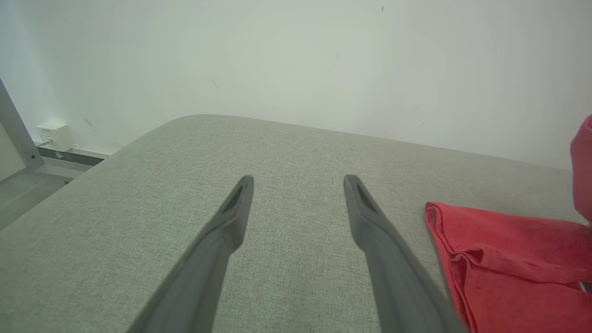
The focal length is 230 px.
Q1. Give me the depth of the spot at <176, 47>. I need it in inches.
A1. ~22.8 inches

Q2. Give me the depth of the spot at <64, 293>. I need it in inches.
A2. ~6.3 inches

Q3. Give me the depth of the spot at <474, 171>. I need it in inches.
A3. ~14.5 inches

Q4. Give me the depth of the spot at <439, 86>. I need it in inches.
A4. ~22.3 inches

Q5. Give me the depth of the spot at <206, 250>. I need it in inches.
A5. ~2.7 inches

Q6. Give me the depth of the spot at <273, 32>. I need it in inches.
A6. ~21.5 inches

